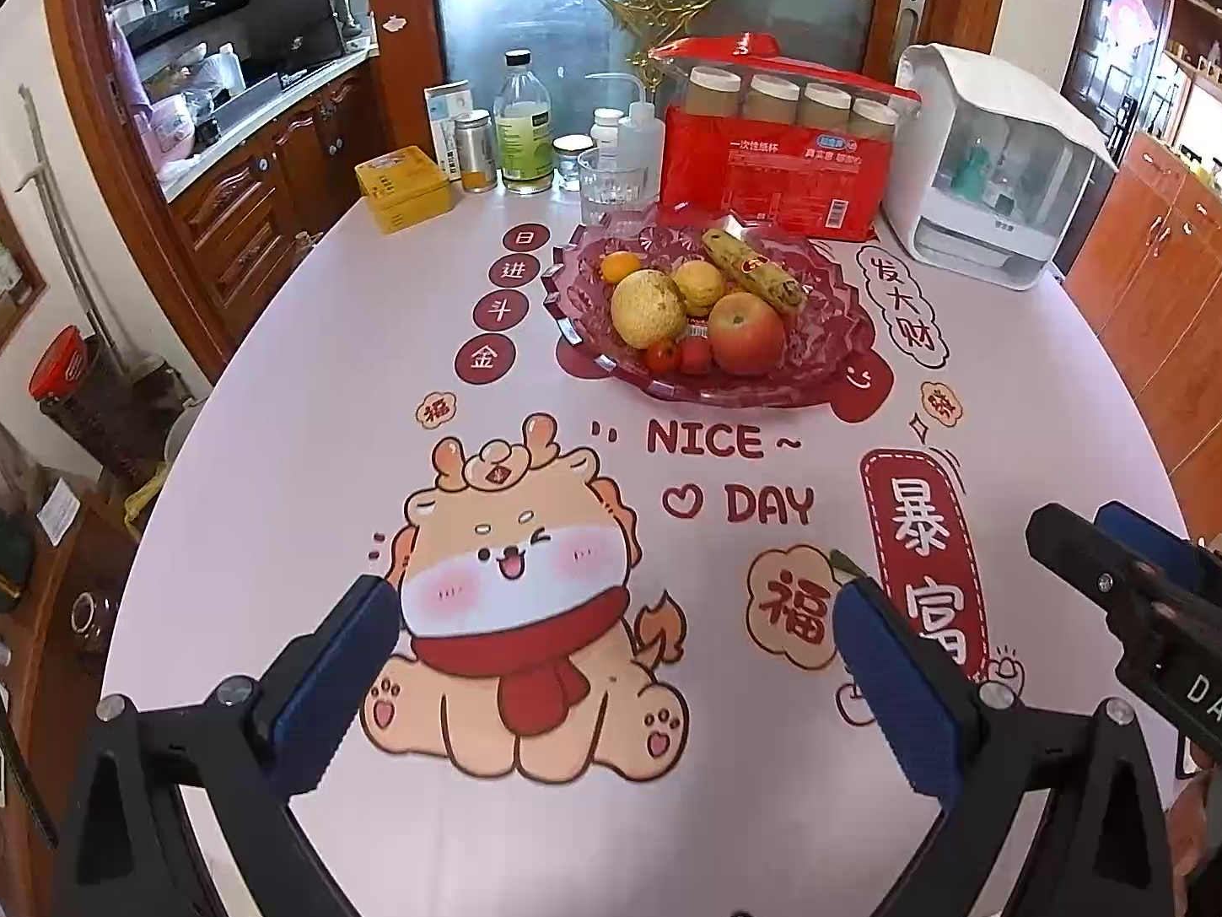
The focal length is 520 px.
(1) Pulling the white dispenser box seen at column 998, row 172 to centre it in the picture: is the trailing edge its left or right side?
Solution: right
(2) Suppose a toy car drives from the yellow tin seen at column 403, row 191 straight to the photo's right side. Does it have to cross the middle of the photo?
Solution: yes
